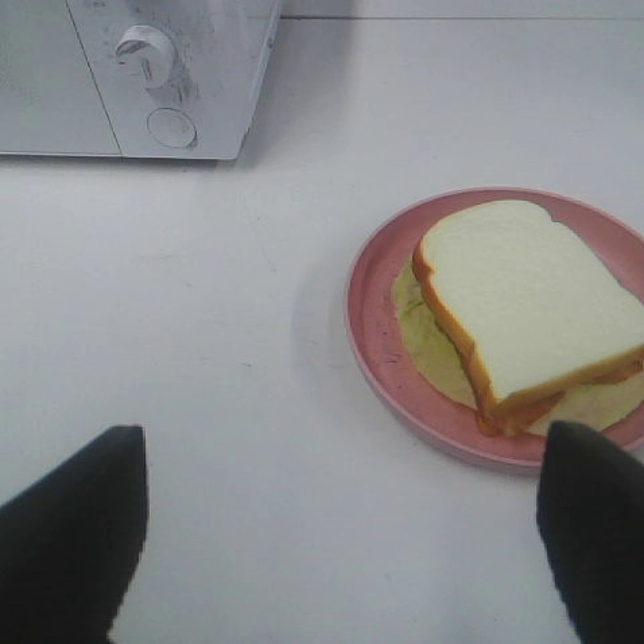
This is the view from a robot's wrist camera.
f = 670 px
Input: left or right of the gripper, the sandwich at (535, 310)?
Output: right
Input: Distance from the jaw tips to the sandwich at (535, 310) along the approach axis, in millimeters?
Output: about 249 millimeters
